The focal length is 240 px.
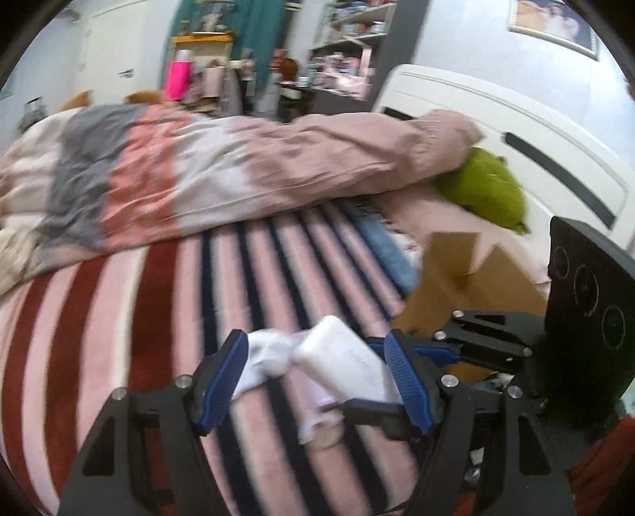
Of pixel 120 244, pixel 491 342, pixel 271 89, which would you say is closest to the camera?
pixel 491 342

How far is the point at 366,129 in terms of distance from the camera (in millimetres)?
511

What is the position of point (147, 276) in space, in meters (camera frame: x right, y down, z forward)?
(-0.276, 0.012, 0.328)

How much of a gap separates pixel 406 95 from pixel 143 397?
148.4 centimetres

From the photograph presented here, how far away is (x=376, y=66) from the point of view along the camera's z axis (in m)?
1.07

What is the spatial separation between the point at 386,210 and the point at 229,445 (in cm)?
63.9

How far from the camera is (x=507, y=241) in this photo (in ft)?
1.68

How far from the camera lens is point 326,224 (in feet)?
1.83

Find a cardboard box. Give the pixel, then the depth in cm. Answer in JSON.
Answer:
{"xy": [464, 285], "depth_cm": 36.5}

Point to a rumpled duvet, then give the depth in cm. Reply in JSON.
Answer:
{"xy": [238, 174], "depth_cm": 43.7}

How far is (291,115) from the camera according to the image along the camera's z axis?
184.1cm

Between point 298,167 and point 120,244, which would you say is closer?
point 120,244

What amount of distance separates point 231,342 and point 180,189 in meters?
0.39

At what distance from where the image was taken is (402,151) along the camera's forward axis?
1.597ft

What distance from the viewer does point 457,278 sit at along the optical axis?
0.35m

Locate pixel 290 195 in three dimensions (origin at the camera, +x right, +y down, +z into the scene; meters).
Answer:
(-0.055, -0.151, 0.484)

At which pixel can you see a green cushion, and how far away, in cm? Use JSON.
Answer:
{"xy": [488, 191], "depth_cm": 56.6}

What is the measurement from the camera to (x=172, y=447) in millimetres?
45

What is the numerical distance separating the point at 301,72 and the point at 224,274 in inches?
87.48

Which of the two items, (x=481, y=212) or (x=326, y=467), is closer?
(x=326, y=467)
